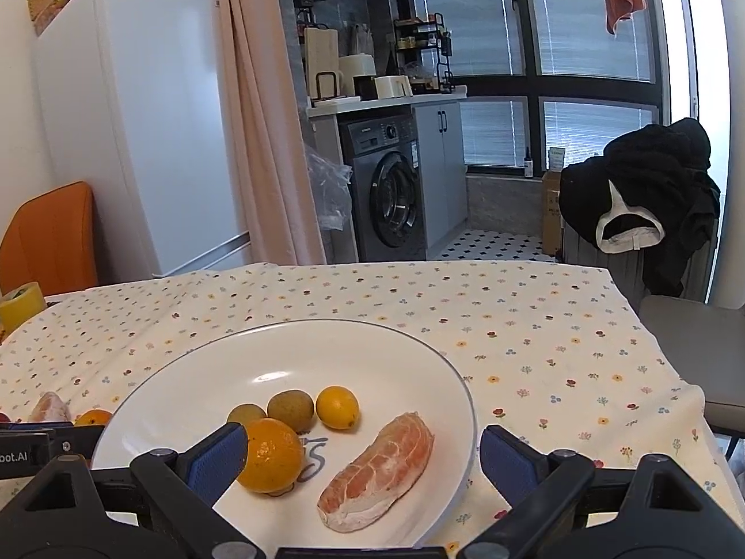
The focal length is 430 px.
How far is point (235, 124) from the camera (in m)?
1.07
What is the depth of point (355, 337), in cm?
27.9
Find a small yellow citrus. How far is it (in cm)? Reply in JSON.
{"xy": [338, 407], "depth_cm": 23.7}
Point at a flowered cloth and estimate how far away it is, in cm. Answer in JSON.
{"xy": [555, 360], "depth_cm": 27.9}
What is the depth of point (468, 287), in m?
0.40
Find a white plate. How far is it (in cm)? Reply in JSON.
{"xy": [392, 371], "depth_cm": 25.7}
